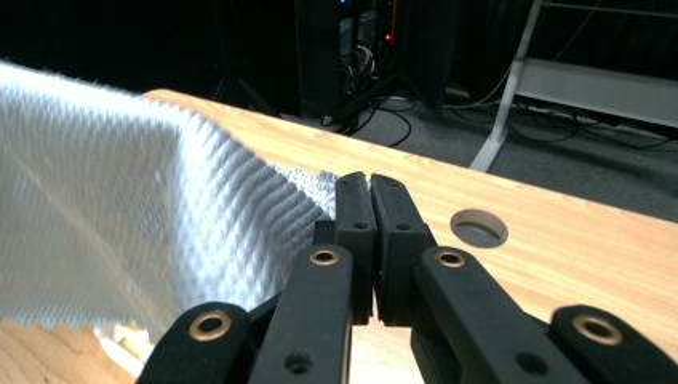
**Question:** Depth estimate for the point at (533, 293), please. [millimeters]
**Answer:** It's about 258 millimeters away.

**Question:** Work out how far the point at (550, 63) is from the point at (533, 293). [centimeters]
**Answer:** Around 129.3 centimeters, point to point.

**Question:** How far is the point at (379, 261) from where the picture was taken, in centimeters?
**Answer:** Roughly 8.4 centimeters from the viewpoint.

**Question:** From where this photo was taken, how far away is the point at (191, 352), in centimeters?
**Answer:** Its depth is about 5.1 centimeters.

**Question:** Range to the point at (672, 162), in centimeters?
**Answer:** 137.1 centimeters, roughly.

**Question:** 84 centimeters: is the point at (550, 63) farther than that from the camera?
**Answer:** yep

